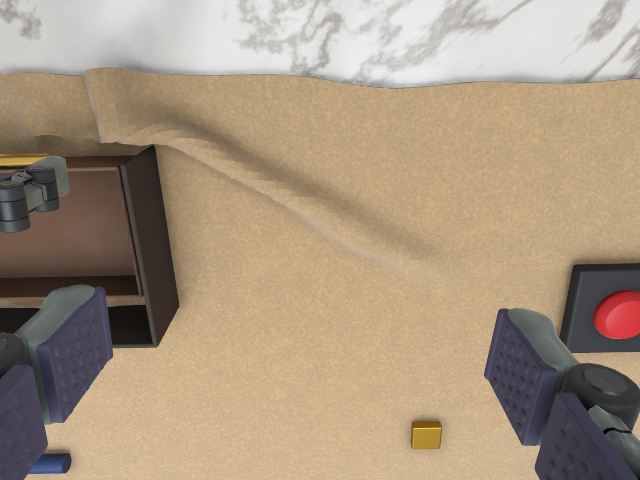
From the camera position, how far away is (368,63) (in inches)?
14.80

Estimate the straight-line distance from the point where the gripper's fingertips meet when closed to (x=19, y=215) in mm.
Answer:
187

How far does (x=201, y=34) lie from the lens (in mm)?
369

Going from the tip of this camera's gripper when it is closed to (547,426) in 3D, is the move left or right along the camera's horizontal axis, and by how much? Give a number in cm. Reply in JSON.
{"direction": "right", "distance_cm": 5.4}

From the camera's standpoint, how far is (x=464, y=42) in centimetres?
37.0

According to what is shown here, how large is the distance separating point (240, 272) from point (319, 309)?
8.1 cm

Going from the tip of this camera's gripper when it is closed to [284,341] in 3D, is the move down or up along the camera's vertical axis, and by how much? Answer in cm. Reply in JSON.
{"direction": "down", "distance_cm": 7.2}

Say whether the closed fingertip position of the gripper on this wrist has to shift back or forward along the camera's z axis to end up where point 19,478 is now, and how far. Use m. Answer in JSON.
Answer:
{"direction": "back", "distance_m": 0.039}

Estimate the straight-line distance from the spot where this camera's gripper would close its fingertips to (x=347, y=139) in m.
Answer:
0.279

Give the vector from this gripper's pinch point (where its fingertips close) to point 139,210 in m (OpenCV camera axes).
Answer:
(-0.127, -0.047, 0.221)

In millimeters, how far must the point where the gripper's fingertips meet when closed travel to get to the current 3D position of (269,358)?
353

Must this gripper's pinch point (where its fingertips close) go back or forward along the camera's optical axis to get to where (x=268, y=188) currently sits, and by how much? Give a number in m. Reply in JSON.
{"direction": "forward", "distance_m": 0.251}

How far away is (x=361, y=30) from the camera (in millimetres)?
367

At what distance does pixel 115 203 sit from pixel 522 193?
34.1 cm

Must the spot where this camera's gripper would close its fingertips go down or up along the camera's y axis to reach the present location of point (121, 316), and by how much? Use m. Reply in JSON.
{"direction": "down", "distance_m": 0.042}

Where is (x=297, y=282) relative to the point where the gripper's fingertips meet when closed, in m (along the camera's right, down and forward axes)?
(-0.015, 0.013, 0.307)

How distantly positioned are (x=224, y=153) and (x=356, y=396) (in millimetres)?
276

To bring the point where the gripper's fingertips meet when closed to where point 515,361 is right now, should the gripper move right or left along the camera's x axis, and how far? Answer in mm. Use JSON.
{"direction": "right", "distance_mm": 53}

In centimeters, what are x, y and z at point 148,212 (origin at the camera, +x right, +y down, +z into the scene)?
(-13.2, -2.1, 37.7)

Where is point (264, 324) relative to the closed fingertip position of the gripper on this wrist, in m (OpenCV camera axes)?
(-0.047, 0.054, 0.324)
